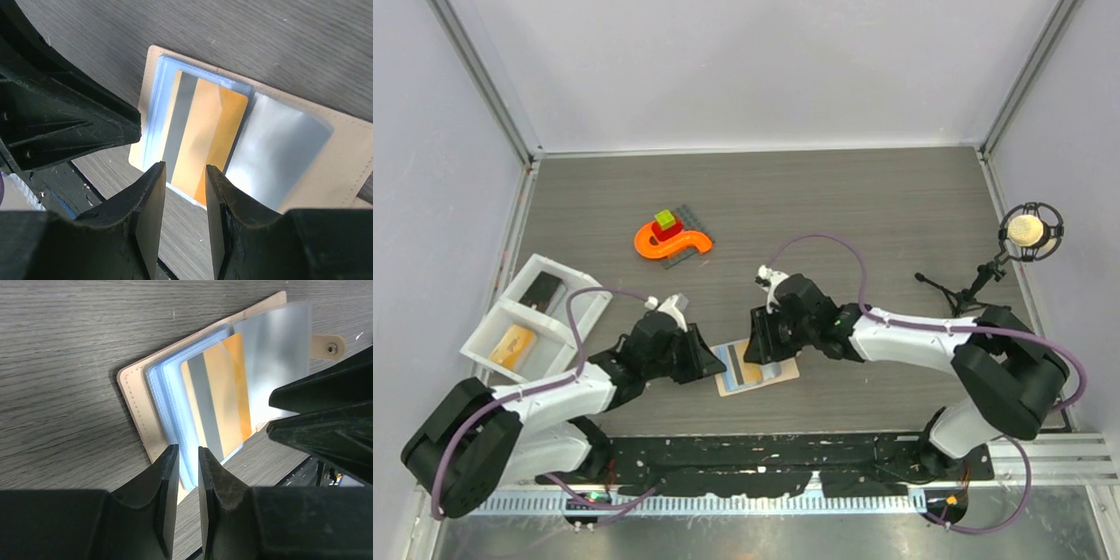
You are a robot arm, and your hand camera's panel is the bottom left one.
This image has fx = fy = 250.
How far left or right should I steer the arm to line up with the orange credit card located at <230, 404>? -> right: 3.1 cm
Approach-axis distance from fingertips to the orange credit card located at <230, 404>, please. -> 4.0 cm
